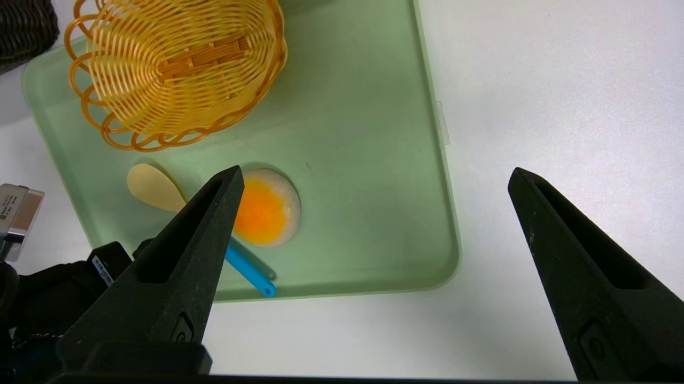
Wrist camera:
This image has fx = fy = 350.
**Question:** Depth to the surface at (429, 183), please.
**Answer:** Roughly 26.4 centimetres

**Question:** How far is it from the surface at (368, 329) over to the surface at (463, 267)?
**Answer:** Roughly 10.7 centimetres

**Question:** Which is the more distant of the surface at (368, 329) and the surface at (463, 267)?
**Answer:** The surface at (368, 329)

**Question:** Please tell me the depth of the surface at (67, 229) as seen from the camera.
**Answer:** Roughly 40.1 centimetres

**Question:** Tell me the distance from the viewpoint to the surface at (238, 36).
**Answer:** Roughly 25.5 centimetres

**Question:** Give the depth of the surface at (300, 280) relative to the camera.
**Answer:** Roughly 32.2 centimetres

